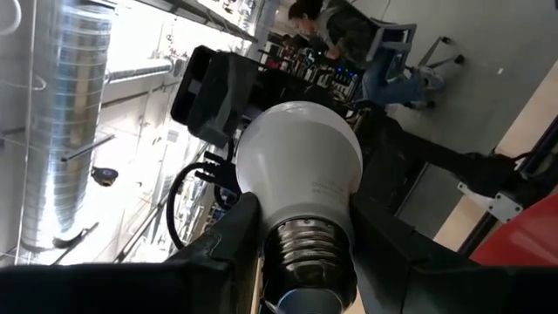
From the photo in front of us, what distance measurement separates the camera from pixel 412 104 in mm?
2739

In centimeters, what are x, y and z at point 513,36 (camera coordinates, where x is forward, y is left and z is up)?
(187.7, -156.4, 82.8)

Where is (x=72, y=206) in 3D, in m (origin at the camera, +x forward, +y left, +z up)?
(2.630, 1.958, -0.442)

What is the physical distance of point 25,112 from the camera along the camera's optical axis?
7.155 feet

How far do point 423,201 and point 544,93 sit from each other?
66.38 inches

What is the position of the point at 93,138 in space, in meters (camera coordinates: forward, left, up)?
(2.565, 1.714, 0.193)

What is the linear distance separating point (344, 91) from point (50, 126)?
2489 millimetres

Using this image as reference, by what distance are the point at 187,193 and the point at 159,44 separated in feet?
8.699

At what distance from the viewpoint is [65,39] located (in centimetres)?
201.1

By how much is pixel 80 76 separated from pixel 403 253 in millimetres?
2727

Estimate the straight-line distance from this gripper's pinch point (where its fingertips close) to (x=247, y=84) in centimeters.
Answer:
9.6

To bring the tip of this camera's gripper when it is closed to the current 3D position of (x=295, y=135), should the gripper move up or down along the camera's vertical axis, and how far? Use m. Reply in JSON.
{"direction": "up", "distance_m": 0.028}

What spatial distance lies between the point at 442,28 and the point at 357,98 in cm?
123.4

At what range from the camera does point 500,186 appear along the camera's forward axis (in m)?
0.577

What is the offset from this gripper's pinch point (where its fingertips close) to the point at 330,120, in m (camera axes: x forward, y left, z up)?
(0.006, -0.010, 0.035)

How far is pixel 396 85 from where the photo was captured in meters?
2.301

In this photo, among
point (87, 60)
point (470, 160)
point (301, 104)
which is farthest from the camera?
point (87, 60)

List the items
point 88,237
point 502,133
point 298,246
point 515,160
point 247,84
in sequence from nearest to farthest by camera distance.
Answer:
point 298,246 → point 247,84 → point 515,160 → point 502,133 → point 88,237

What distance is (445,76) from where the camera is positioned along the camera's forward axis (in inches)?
95.05

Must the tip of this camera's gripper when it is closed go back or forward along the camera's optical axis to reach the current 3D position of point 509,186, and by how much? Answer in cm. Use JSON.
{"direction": "forward", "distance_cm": 48.4}

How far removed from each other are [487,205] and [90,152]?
297.3 centimetres

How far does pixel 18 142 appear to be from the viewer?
219.5 cm

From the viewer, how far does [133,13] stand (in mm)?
3138

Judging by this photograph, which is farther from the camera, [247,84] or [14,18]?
[14,18]

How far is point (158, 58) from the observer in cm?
403.8

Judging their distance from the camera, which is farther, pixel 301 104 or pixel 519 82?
pixel 519 82

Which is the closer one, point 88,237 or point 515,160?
point 515,160
